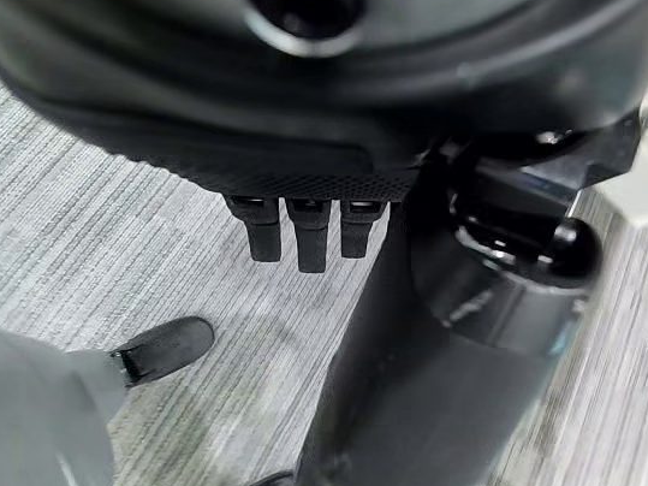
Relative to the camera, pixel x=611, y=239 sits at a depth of 0.855 metres.
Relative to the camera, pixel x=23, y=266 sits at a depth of 0.543 metres.
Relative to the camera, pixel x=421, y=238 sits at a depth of 0.060 metres.
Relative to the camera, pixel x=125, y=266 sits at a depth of 0.575 metres.
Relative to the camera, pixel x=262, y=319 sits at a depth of 0.612 metres.
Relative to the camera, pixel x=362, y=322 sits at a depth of 0.071 metres.
